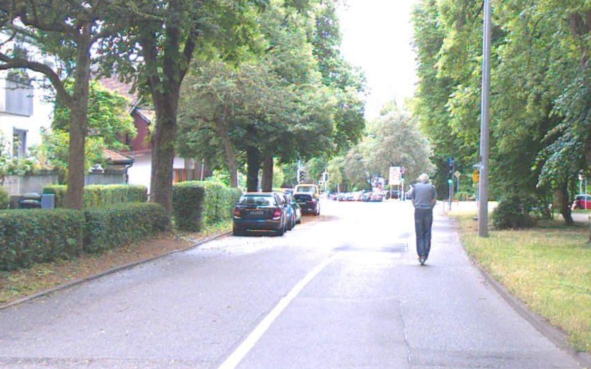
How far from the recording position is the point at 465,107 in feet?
134

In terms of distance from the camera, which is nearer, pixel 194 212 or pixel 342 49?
pixel 194 212

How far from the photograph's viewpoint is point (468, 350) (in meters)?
11.0

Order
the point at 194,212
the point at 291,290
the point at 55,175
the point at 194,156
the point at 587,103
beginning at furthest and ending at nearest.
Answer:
the point at 194,156 → the point at 55,175 → the point at 194,212 → the point at 587,103 → the point at 291,290

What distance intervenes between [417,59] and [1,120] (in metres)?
22.0

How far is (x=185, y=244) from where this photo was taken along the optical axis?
3021cm

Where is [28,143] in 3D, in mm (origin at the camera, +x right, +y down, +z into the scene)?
(-10116, -1492, 42746)

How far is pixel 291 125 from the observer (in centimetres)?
5725

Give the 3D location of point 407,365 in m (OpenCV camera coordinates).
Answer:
(1.01, 1.56, 9.78)

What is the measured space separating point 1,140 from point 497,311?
2801cm

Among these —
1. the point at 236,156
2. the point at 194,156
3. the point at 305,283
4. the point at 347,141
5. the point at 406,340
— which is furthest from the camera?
the point at 347,141

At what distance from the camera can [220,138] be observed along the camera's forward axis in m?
51.8

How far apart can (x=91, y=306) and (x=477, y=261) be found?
12.0m

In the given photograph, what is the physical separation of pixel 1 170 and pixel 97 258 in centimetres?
1355

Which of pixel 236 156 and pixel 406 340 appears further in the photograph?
pixel 236 156

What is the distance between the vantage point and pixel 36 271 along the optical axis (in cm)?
1835

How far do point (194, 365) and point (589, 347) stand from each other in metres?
3.73

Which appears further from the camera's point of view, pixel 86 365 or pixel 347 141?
pixel 347 141

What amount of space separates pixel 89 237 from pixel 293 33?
131 feet

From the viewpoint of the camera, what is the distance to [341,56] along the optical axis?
229ft

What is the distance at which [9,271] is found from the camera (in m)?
17.6

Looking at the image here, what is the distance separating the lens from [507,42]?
4197 centimetres

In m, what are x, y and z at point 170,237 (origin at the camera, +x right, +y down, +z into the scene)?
(-3.38, 1.39, 30.15)
